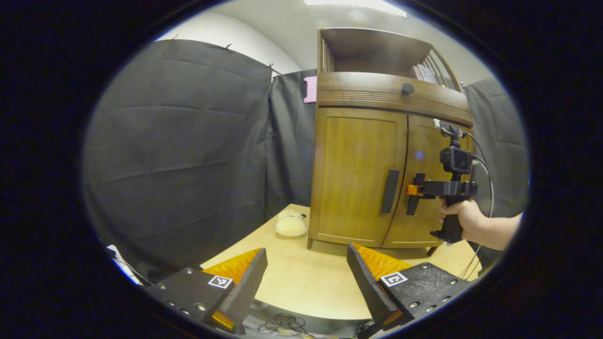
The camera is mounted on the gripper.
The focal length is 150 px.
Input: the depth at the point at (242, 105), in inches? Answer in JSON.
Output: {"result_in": 39.9}
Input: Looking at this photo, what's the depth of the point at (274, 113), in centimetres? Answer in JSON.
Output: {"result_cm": 131.0}
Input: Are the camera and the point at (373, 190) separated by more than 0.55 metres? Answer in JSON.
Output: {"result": false}
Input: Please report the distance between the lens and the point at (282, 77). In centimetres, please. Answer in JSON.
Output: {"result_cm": 131.4}
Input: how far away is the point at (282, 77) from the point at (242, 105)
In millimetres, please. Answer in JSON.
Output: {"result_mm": 681}
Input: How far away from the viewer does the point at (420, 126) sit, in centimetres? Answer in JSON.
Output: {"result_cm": 30.3}
